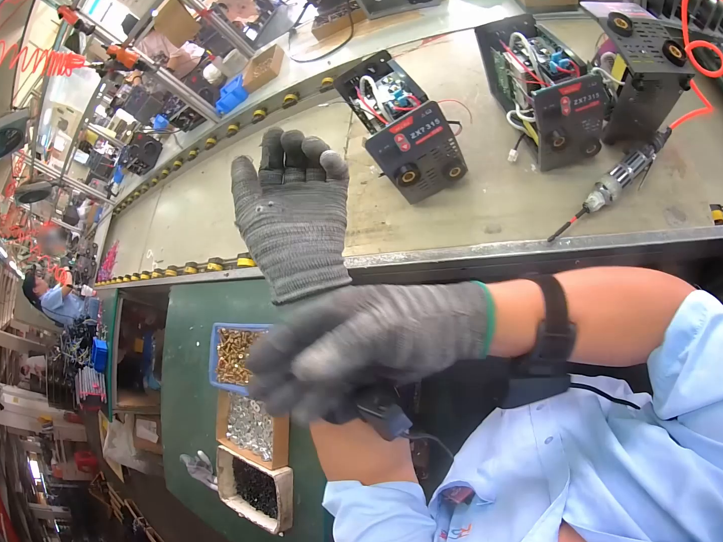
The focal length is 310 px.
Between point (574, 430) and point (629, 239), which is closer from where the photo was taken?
point (574, 430)

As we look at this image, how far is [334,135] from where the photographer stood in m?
0.764

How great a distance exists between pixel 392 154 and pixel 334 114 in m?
0.482

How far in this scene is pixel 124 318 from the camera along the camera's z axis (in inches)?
80.39

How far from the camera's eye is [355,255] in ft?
1.776

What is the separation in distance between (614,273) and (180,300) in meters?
0.936

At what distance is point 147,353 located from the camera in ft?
4.707

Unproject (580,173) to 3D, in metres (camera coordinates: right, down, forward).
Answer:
(0.347, -0.156, 0.383)

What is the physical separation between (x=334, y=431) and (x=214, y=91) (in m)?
1.330

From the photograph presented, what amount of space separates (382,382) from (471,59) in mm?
678

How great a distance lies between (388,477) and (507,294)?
0.216 m

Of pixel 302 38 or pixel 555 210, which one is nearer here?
pixel 555 210

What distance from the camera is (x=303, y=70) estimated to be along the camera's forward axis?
2.858 feet

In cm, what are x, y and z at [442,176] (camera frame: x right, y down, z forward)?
(12.7, -14.9, 46.0)

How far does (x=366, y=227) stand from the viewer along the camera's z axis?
54.7cm

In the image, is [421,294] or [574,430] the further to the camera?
[574,430]

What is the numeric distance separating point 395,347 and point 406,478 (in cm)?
20.0

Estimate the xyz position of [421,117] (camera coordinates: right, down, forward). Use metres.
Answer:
(0.077, -0.202, 0.364)

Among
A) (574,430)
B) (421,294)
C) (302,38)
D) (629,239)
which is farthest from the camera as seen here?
(302,38)

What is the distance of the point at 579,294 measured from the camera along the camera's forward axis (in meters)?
0.192

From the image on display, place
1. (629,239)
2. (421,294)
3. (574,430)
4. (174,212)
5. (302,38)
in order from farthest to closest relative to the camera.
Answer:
(174,212) → (302,38) → (629,239) → (574,430) → (421,294)

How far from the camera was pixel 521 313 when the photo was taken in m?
0.198

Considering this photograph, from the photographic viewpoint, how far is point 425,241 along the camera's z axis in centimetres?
48.3
